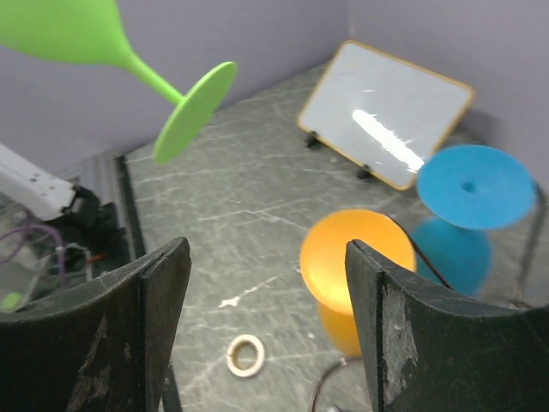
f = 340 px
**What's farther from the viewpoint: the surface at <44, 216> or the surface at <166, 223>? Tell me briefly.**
The surface at <166, 223> is further.

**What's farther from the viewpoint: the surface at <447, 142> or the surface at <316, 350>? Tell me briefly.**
The surface at <447, 142> is further.

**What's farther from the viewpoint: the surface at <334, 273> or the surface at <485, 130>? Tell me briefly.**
The surface at <485, 130> is further.

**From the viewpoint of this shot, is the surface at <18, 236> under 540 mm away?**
No.

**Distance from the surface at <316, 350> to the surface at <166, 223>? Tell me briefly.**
roughly 402 mm

